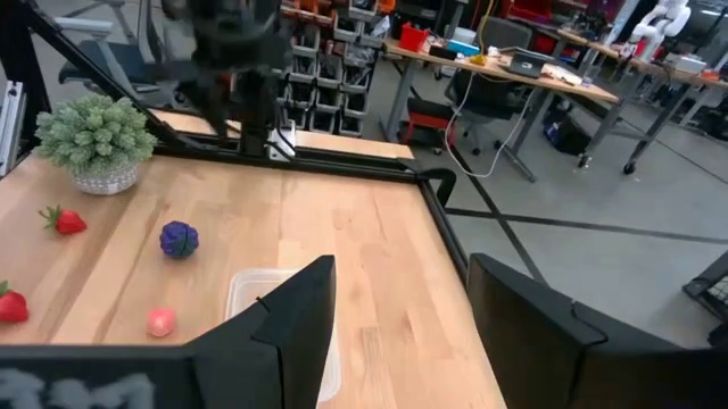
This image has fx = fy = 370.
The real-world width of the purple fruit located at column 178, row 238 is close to 0.048m.
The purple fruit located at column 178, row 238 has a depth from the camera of 0.497m.
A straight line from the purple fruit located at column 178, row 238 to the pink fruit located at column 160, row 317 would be 0.118m long.
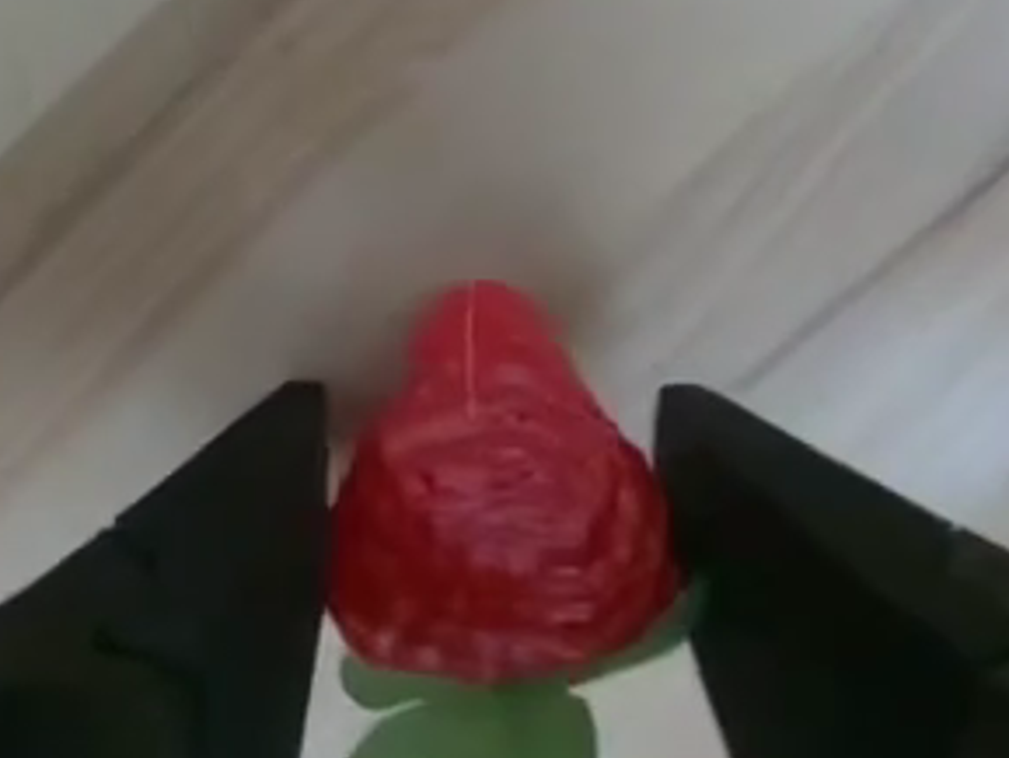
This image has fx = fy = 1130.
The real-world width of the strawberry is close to 0.028m.
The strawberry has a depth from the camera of 0.091m.
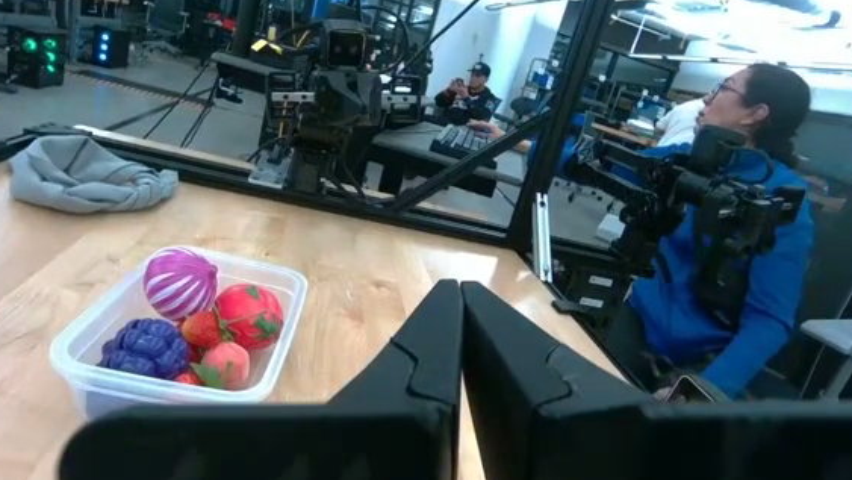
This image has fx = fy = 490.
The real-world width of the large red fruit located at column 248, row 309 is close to 0.041m.
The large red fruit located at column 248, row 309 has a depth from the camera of 0.361m.
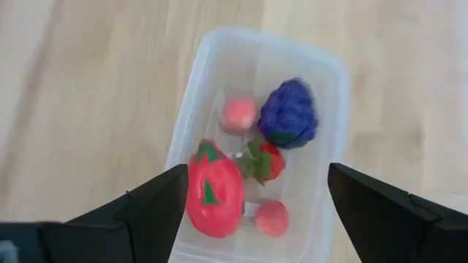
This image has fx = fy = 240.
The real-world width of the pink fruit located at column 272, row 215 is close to 0.028m.
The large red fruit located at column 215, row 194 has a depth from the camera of 0.162m.
